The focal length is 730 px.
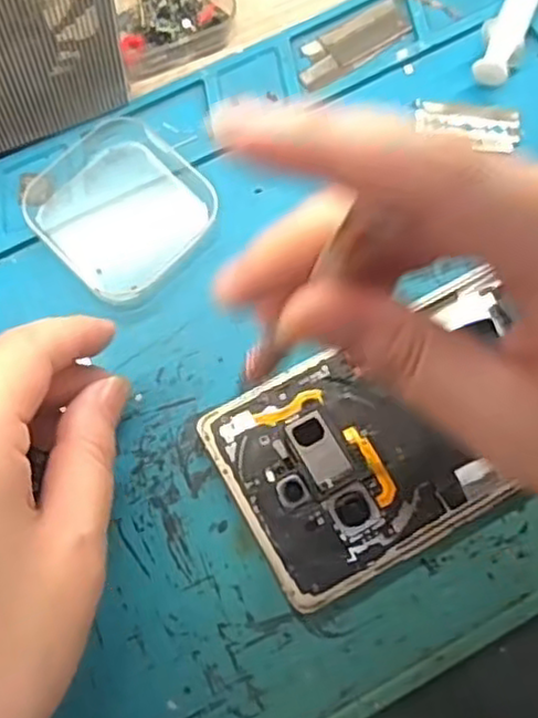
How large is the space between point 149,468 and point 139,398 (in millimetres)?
26

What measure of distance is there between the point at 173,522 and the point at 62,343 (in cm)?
8.2

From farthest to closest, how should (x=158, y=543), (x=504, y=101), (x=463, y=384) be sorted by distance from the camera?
(x=504, y=101) → (x=158, y=543) → (x=463, y=384)

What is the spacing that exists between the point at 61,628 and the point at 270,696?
93 mm

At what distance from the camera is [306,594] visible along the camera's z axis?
25.2 centimetres

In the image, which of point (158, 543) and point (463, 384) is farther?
point (158, 543)

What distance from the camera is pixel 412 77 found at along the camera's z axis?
0.324 m

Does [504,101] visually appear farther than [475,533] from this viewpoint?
Yes

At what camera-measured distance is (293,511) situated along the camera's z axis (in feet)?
0.850

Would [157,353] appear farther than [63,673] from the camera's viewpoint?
Yes

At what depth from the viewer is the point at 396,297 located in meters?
0.169

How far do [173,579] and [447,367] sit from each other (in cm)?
13.5

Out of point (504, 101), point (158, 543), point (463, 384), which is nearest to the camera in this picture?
point (463, 384)

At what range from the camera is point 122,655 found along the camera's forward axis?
0.815ft

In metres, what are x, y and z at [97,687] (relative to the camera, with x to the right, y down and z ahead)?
(-0.057, 0.109, 0.246)

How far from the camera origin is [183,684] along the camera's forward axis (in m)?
0.248

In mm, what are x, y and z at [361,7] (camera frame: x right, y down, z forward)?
(42, -160, 330)

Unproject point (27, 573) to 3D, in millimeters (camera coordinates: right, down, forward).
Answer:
(-59, 52, 177)

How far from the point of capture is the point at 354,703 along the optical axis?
248 millimetres

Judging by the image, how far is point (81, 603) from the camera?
7.50 inches

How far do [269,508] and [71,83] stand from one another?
0.182 meters

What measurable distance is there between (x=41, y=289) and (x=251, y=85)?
0.128m

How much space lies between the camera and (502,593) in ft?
0.861
